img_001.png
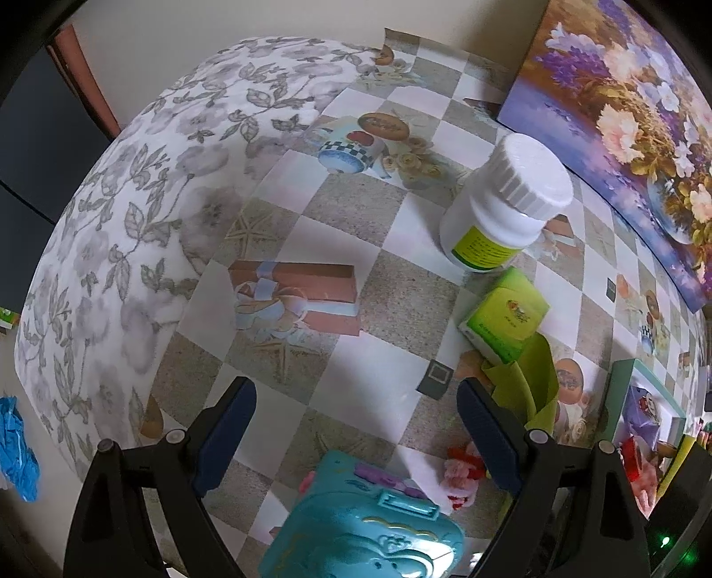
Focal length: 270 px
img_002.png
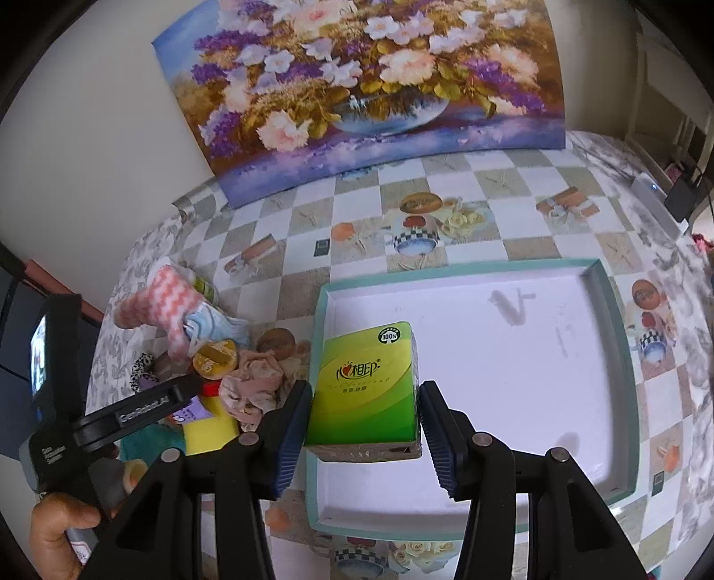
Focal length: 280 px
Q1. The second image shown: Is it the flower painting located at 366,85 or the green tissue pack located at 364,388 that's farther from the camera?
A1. The flower painting.

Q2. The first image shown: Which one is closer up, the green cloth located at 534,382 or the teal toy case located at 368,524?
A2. The teal toy case.

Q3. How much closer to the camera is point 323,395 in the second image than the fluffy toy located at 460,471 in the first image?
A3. 1.5 inches.

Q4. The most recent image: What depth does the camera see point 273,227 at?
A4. 15.0 inches.

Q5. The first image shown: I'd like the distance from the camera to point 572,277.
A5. 8.2 inches.

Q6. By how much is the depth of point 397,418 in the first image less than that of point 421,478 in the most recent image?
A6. 1.2 inches.

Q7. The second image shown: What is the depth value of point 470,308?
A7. 9.7 inches.

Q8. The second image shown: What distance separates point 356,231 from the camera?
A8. 12.9 inches.

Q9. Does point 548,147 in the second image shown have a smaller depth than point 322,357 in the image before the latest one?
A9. No.

